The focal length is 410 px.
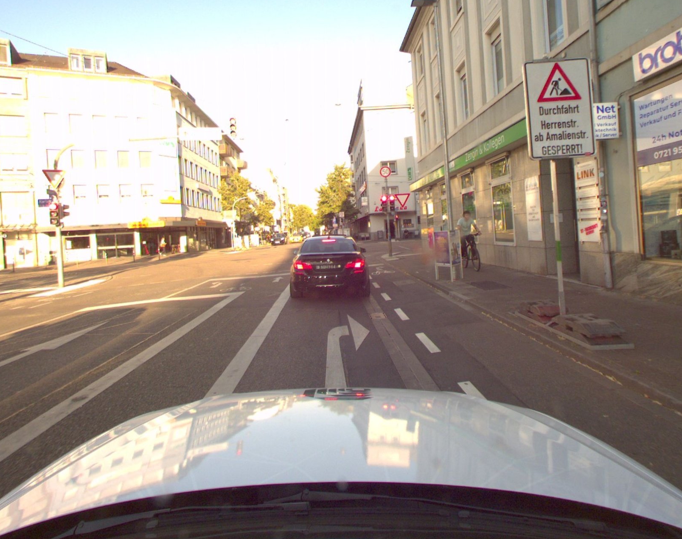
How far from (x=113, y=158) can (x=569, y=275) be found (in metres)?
38.0

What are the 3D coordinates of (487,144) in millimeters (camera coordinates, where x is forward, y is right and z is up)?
(11409, 4117, 3472)

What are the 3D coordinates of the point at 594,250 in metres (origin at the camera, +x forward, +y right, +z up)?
(8.09, 4.91, 0.39)

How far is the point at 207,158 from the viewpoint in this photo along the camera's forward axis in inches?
1977

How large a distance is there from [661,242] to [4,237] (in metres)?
43.3

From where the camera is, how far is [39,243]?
33881 millimetres

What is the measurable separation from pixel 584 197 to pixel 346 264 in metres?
4.96

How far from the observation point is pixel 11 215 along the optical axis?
33.3 m

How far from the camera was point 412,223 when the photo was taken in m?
50.2

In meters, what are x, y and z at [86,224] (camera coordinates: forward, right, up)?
(35.23, -22.20, 3.90)

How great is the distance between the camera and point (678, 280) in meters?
6.20

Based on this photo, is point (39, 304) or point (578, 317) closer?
point (578, 317)

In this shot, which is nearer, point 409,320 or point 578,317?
point 578,317

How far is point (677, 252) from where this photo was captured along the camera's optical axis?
21.5 ft

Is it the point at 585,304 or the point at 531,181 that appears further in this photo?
the point at 531,181

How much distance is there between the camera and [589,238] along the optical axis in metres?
8.18

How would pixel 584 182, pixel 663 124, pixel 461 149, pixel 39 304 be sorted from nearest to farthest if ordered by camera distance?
pixel 663 124 < pixel 584 182 < pixel 39 304 < pixel 461 149

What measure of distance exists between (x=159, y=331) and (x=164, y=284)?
789cm

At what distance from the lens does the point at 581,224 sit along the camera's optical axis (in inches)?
327

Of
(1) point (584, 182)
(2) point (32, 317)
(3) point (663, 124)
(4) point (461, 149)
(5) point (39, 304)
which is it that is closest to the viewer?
(3) point (663, 124)

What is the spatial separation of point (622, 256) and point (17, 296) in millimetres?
16868

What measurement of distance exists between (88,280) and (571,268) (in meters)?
18.3

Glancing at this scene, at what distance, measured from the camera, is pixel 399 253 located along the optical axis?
2303cm
